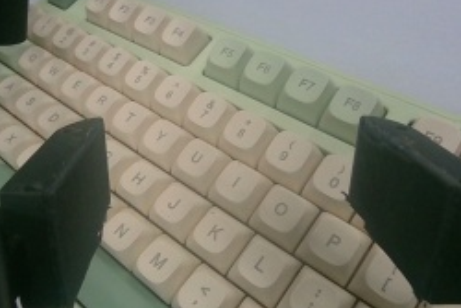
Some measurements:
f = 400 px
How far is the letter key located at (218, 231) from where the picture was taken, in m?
0.135

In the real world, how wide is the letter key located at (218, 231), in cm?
1.7

